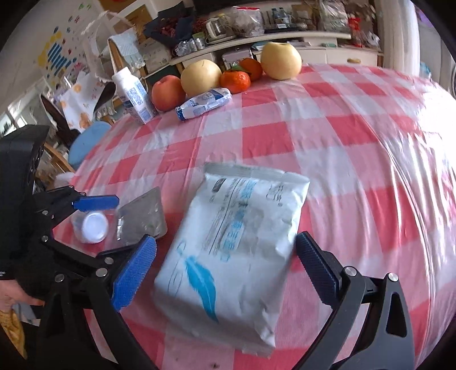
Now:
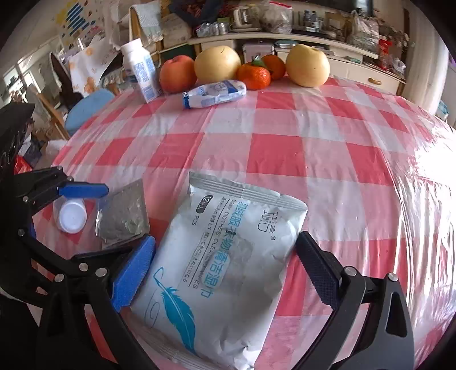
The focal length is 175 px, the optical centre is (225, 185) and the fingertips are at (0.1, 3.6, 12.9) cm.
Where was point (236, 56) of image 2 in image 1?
[215, 66]
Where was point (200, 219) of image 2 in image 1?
[216, 197]
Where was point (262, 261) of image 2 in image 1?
[272, 224]
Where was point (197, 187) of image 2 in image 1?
[211, 173]
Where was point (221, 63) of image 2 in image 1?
[203, 75]
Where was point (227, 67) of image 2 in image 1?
[209, 77]
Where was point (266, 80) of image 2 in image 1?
[246, 82]
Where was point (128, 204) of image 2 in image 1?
[147, 209]
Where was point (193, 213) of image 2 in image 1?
[209, 193]
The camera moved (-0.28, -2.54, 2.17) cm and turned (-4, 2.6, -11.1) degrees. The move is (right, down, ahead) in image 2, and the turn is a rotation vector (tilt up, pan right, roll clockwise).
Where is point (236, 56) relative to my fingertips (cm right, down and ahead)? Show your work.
Match in image 1: (215, 66)
Lens distortion: too large to triangulate
Estimated depth ~ 22.9 cm
Right of the camera ~ 1.8 cm
Down from the camera ~ -21.2 cm
Offset = (right, down, depth) - fingertips = (1.8, -21.2, 22.9) - (0.1, 3.6, 12.9) = (1.7, -24.8, 10.0) cm
Between the fingers? no
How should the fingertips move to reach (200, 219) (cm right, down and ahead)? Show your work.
Match in image 1: (216, 197)
Lens distortion: small
Without the rotation = (216, 197) rotated by (4, -2.6, 11.1) degrees = (207, 182)
Parallax in y = 182 - 219 = -37 px
Pixels from centre = 182 - 185 = -3 px
Depth = (focal length * move down - pixels from centre * move ahead) / parallax = (175 * (-2.54) - (-3) * 2.17) / (-37) = (-444.5 - (-6.51)) / (-37) = -437.99 / (-37) = 11.8 cm
Right of the camera = (x - centre x) * depth / focal length = (200 - 225) * 11.8 / 175 = -1.7 cm
Down from the camera = (y - centre y) * depth / focal length = (219 - 185) * 11.8 / 175 = 2.3 cm
Offset = (right, down, depth) - fingertips = (-1.7, 2.3, 11.8) - (0.1, 3.6, 12.9) = (-1.8, -1.3, -1.1) cm
Between the fingers? maybe
